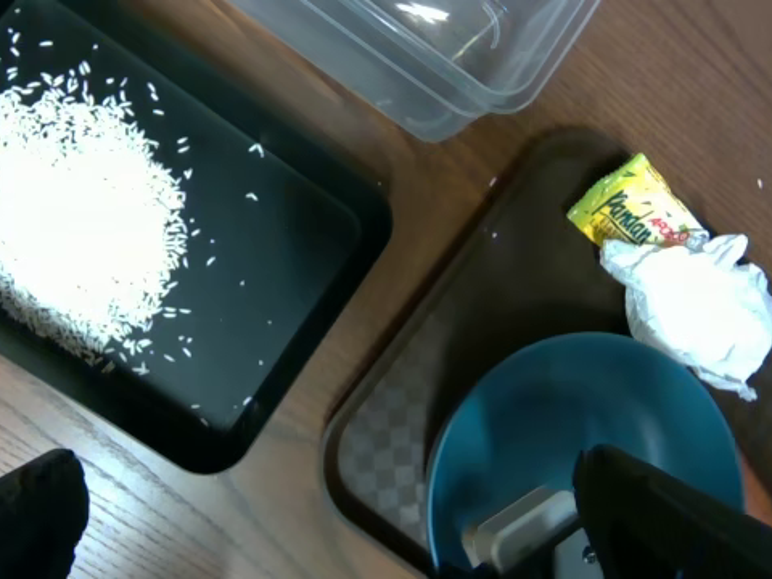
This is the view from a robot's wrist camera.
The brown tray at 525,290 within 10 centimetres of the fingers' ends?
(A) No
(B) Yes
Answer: (A)
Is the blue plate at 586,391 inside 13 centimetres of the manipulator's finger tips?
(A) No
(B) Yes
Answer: (A)
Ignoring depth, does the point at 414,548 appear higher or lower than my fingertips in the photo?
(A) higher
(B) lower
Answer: (B)
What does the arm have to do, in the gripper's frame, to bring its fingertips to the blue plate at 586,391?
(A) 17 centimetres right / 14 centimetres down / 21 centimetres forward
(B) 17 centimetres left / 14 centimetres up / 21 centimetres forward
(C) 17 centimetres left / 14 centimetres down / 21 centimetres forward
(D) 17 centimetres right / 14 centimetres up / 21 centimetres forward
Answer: (A)
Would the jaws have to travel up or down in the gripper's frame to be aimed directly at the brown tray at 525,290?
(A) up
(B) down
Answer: (B)
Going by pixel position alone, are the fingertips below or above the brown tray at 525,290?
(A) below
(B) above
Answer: (A)
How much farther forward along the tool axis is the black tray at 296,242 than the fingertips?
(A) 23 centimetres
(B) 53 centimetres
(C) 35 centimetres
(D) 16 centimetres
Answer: (A)
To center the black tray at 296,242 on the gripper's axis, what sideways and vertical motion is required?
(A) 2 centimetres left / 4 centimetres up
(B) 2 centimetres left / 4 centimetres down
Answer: (B)
